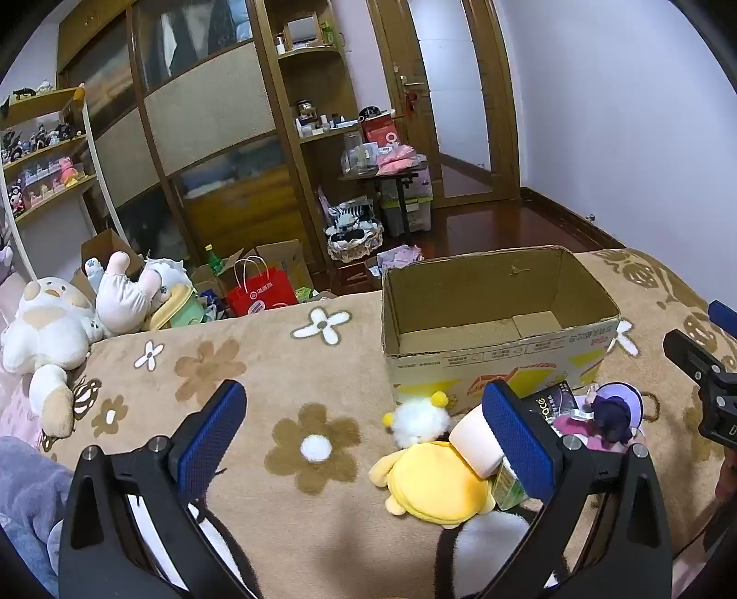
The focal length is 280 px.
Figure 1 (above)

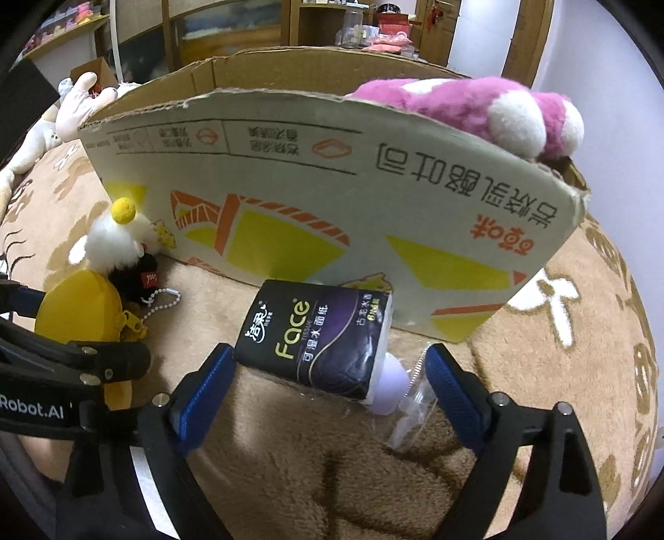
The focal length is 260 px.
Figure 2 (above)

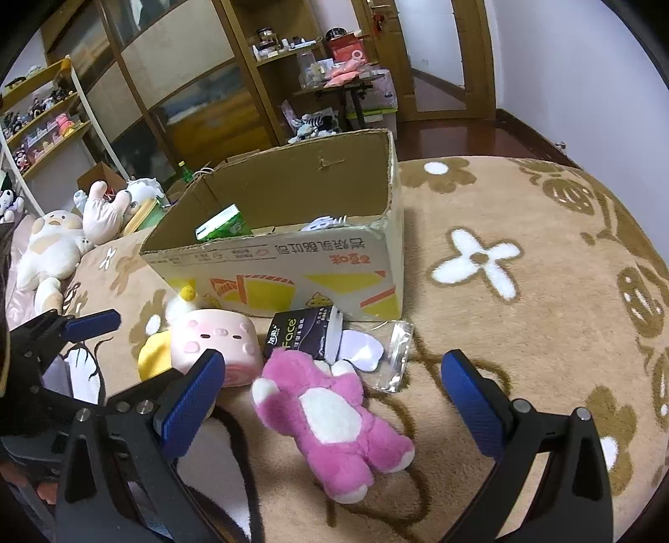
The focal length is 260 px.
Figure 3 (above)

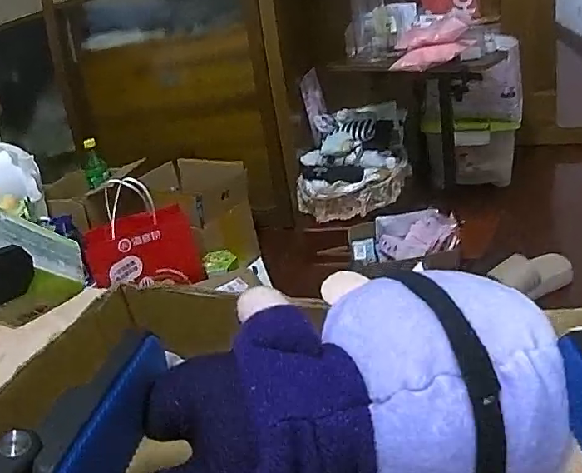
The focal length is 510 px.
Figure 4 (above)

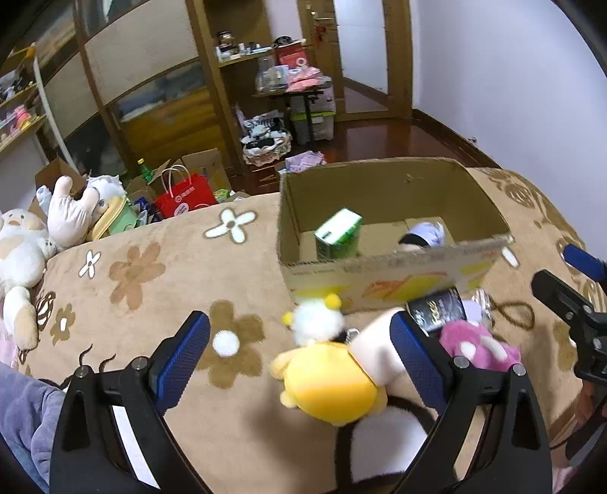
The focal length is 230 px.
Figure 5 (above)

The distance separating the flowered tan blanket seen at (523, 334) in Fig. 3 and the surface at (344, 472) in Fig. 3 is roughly 168 millimetres.
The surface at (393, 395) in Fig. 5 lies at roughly 193 millimetres from the camera.
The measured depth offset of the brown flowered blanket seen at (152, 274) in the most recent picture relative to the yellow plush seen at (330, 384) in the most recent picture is 176 millimetres.
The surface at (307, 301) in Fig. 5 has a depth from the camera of 231 millimetres.
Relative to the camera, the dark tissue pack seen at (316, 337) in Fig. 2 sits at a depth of 101 millimetres.
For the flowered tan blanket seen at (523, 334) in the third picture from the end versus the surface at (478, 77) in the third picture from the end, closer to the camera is the flowered tan blanket seen at (523, 334) in the third picture from the end.
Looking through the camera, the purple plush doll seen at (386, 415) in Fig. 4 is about 98 millimetres away.
